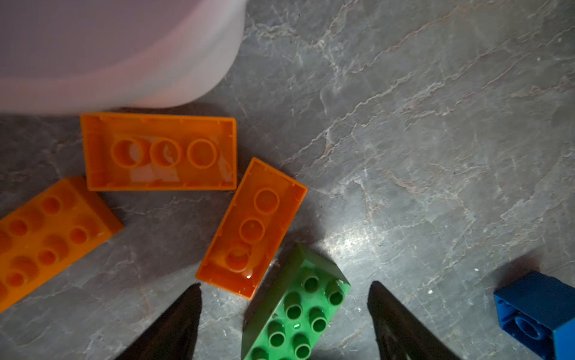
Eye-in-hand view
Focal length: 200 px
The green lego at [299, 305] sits 104 millimeters from the camera.
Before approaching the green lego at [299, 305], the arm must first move 8 millimeters to the right and 13 millimeters down.
